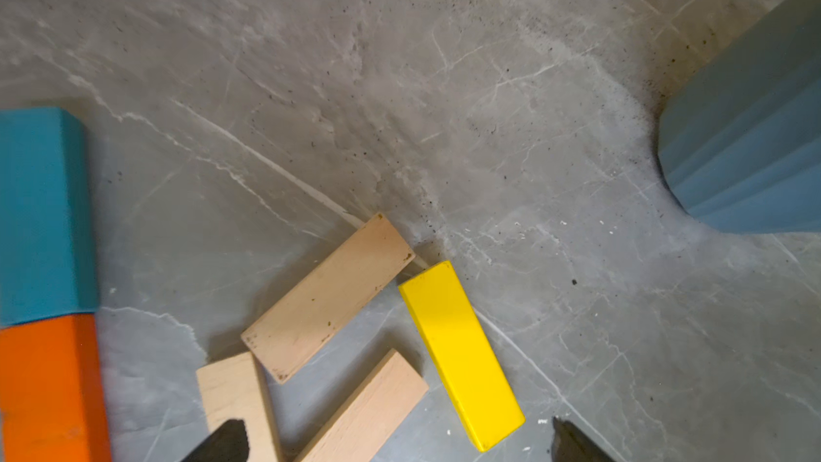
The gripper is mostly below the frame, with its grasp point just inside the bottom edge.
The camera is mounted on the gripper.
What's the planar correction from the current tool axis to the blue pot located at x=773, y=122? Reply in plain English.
The move is 18.7 centimeters right and 7.0 centimeters up.
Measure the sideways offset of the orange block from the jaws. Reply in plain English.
From here, 14.4 centimeters left.
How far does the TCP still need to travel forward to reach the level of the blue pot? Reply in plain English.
Estimated 10.8 centimeters.
